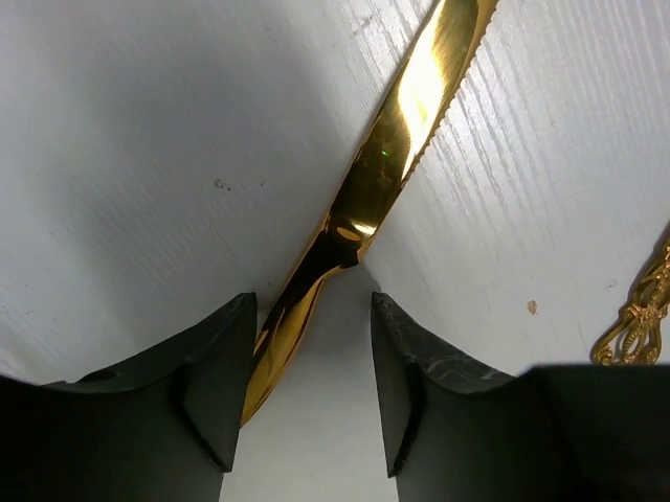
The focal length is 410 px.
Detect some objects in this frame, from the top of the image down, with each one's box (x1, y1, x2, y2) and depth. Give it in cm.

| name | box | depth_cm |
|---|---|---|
| gold knife | [242, 0, 497, 425] | 11.8 |
| gold ornate utensil | [591, 238, 670, 365] | 15.9 |

